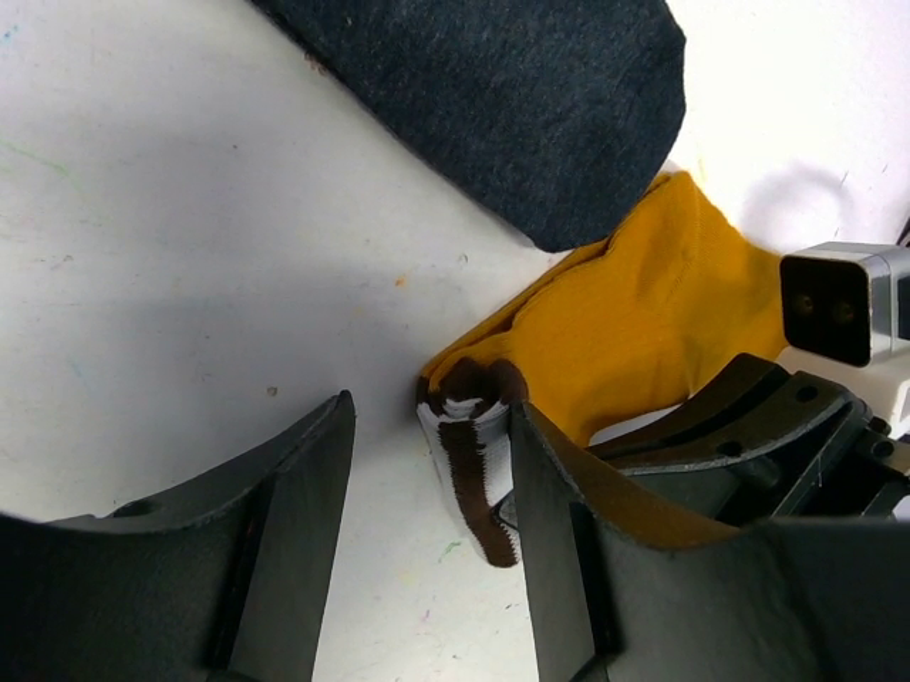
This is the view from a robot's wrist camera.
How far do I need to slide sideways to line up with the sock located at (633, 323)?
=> 0.074 m to the right.
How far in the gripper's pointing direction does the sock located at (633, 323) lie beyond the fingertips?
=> 0.062 m.
